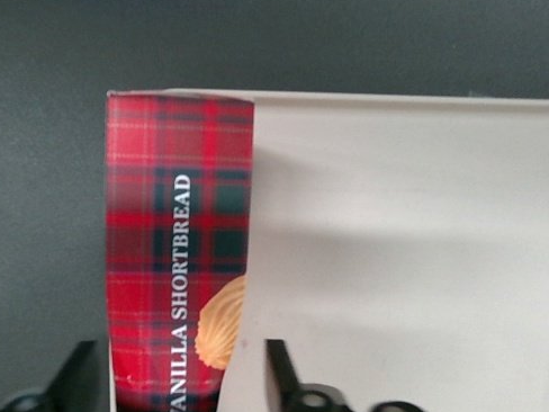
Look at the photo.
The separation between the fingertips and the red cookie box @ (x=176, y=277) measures 2.5 inches.
